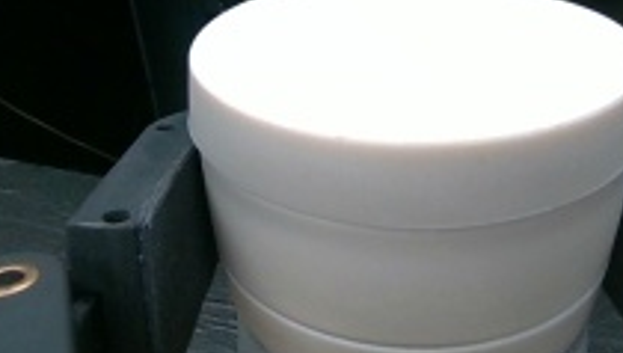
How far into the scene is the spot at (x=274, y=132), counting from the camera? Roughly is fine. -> Approximately 7 cm.
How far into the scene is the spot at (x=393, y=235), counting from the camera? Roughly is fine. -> Approximately 7 cm.
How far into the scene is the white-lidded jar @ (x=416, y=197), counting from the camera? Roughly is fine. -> Approximately 6 cm.
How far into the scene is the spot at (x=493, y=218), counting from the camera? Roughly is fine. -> Approximately 7 cm.
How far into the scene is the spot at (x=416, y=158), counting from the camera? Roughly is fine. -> Approximately 6 cm.
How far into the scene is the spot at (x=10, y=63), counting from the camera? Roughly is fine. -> Approximately 141 cm.
